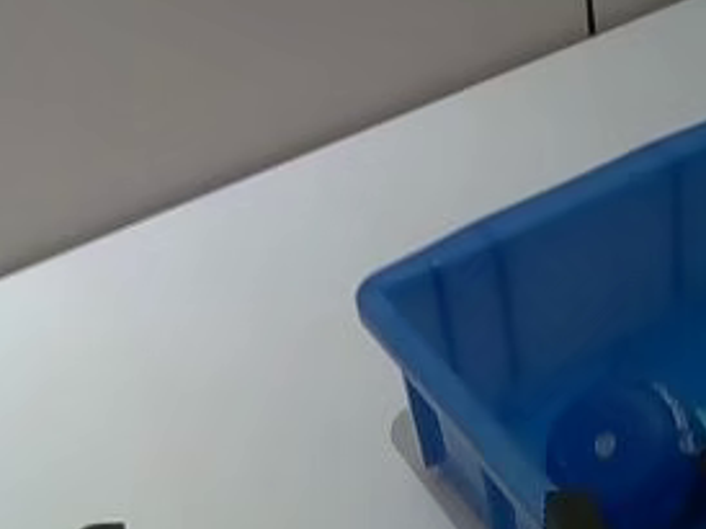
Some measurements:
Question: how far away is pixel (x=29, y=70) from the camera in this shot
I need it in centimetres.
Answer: 47.7cm.

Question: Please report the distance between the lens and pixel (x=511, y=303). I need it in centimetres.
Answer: 34.9cm.

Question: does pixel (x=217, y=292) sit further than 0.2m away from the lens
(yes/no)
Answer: Yes.

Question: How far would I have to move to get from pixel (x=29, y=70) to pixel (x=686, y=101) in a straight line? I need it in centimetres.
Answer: 32.6cm.

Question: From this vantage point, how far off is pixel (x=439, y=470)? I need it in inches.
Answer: 13.9in.

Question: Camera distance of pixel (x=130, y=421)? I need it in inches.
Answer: 15.7in.

